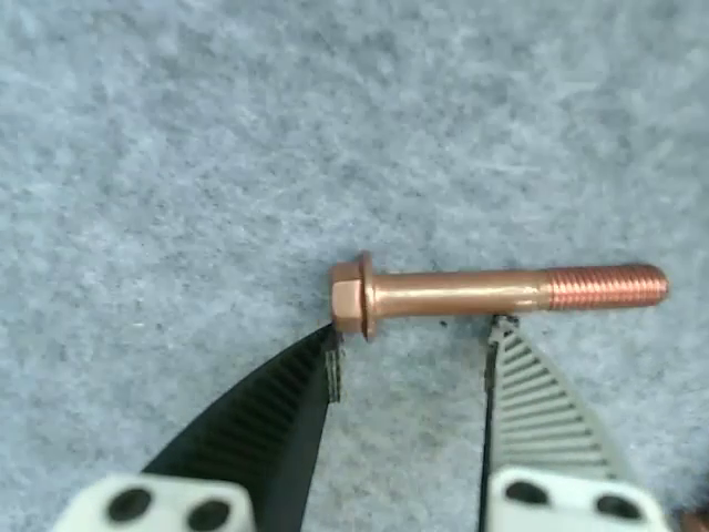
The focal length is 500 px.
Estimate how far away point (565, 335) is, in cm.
12.3
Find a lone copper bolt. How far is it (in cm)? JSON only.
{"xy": [500, 292], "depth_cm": 11.2}
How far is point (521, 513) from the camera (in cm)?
7.1
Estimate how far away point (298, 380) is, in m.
0.108
